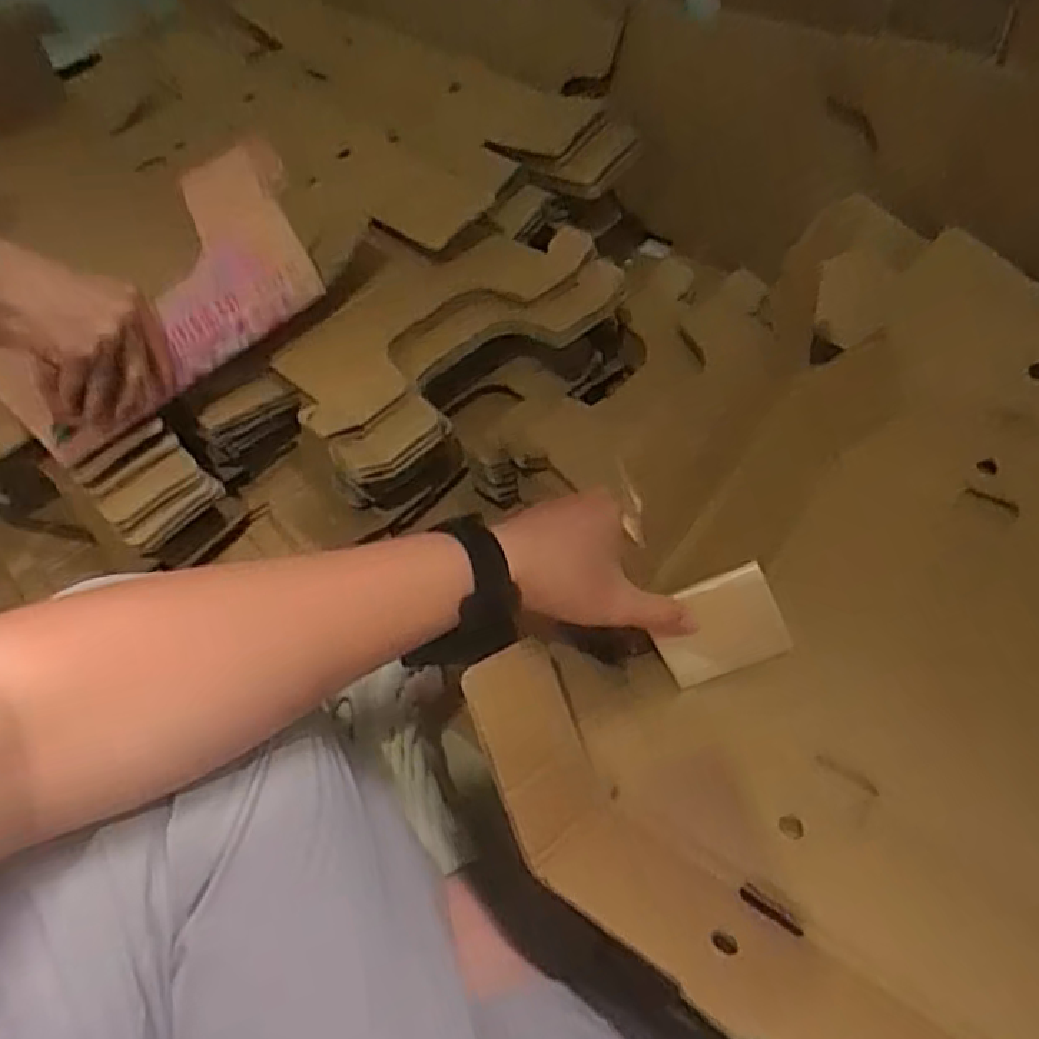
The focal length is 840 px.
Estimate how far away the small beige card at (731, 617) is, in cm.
53.6
